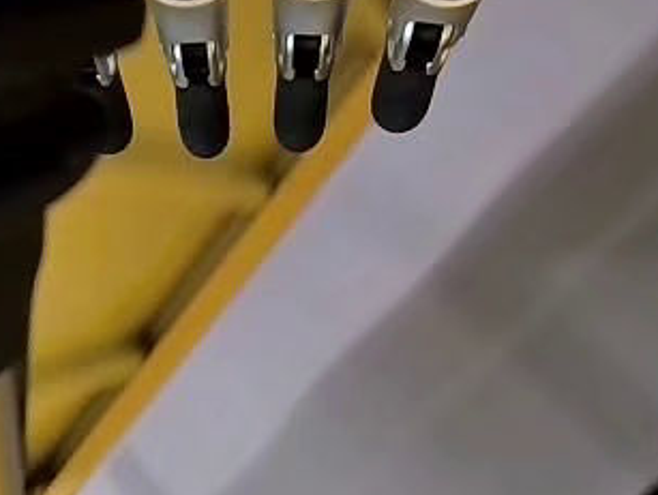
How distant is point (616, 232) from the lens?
78.2 cm

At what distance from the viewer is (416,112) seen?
0.17 metres

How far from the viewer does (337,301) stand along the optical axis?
33.17 inches

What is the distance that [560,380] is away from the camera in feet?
2.62

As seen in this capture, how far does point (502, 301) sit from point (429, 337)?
0.09 m

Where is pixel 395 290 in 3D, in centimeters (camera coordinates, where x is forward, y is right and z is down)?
(82.9, 7.9, 5.2)

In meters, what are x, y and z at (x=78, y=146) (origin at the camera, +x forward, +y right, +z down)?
(0.063, -0.024, -0.010)

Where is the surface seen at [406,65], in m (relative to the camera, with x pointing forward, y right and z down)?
(0.154, 0.017, -0.040)

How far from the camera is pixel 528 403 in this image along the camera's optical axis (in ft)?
2.64

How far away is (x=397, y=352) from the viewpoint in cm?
83.2

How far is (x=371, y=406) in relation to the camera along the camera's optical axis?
0.84 metres

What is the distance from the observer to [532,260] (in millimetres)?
799

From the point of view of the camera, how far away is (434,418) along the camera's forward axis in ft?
2.71
